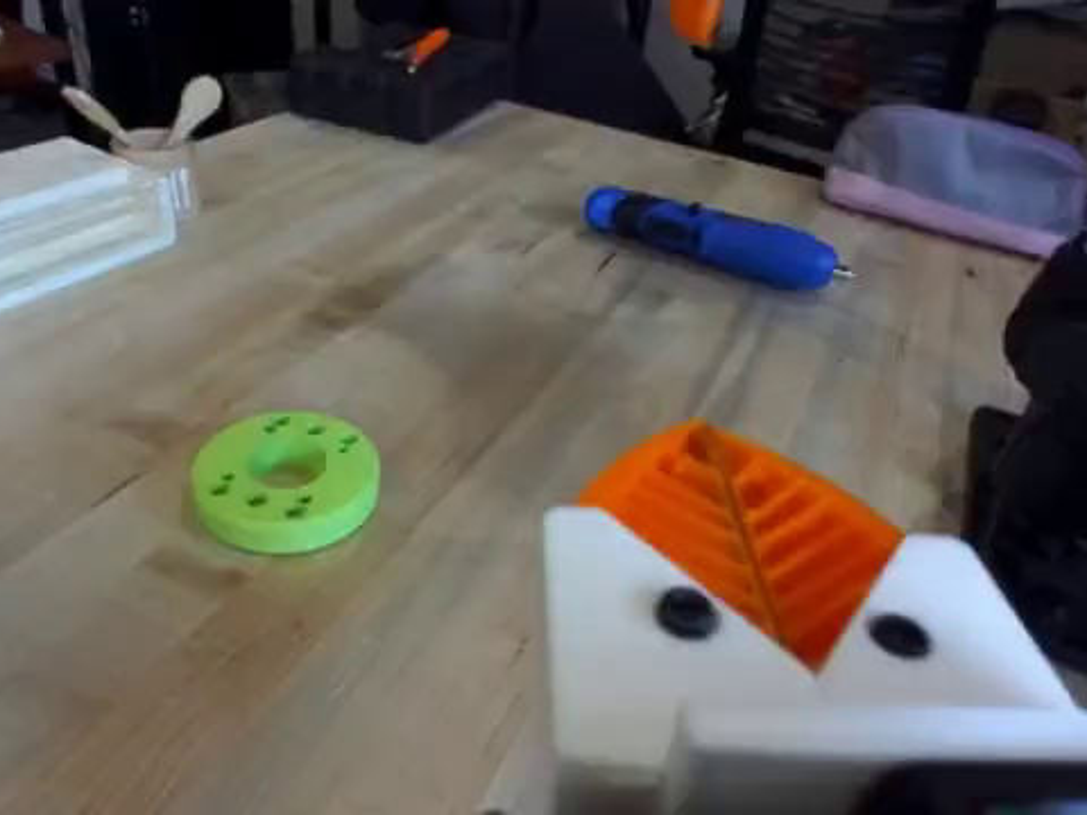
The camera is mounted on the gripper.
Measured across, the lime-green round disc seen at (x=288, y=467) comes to 0.087m.
